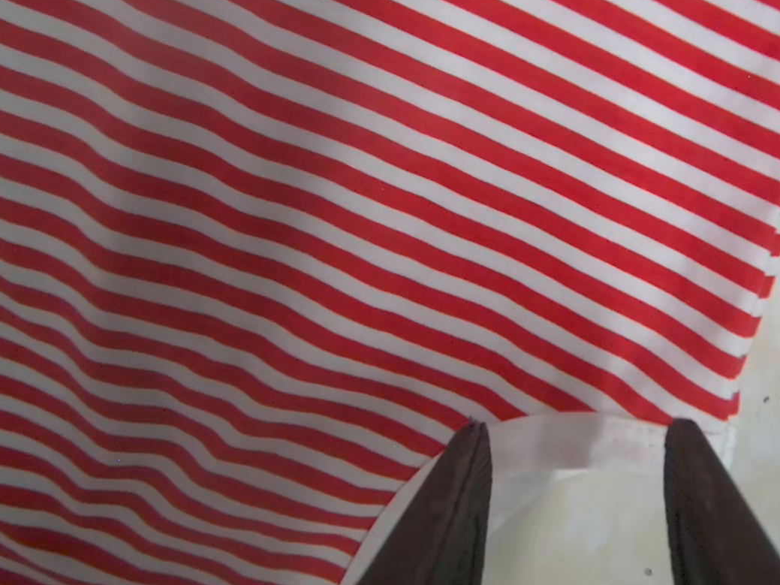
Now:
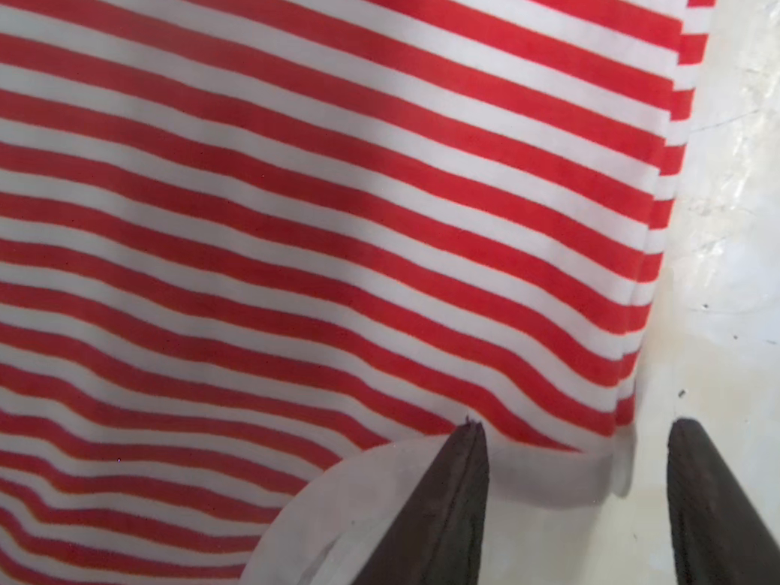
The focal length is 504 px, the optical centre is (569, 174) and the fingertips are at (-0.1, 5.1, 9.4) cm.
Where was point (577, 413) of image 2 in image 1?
[701, 399]
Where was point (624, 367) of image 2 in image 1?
[738, 366]
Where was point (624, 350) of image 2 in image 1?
[742, 351]
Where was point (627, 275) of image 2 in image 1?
[752, 290]
